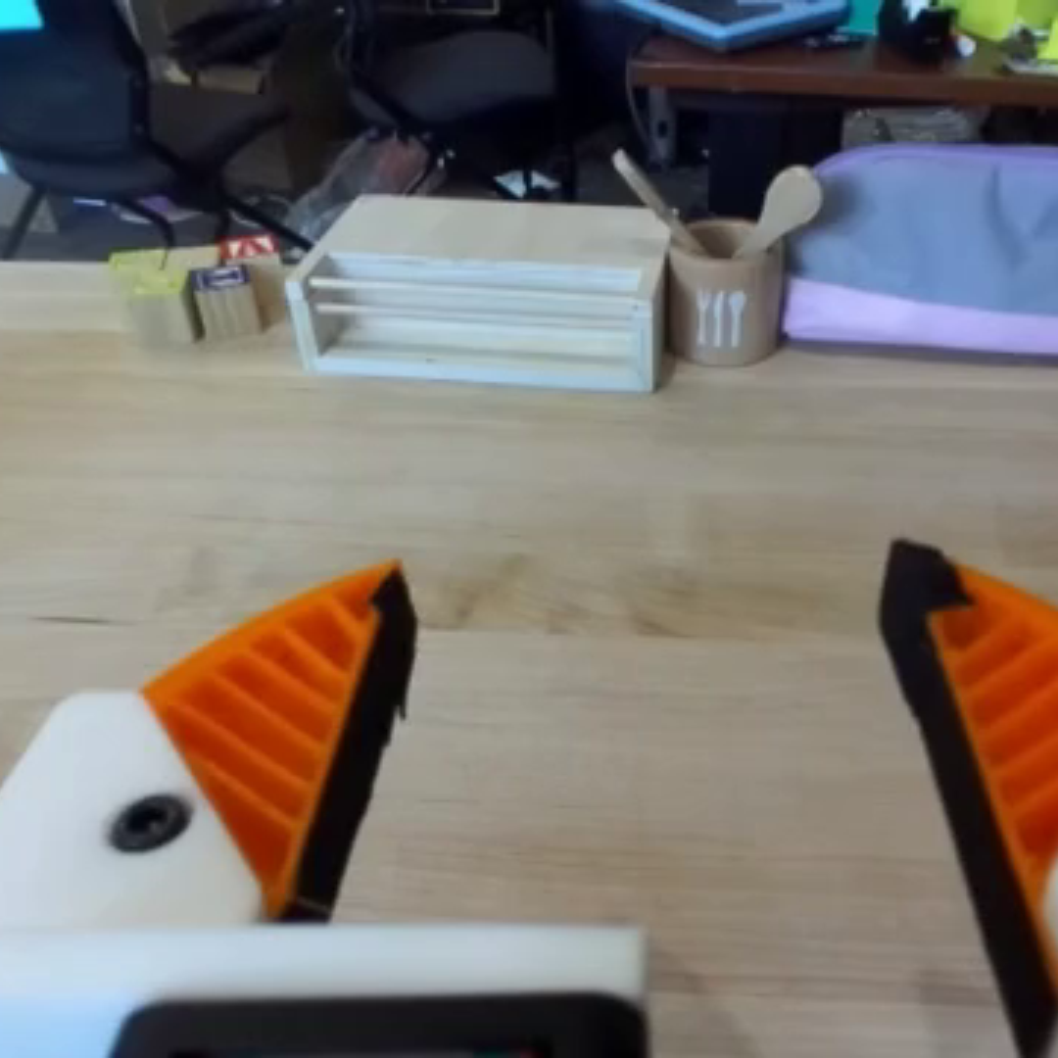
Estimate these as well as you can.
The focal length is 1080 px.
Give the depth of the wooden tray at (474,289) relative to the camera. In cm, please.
55.2
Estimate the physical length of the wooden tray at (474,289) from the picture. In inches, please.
7.5
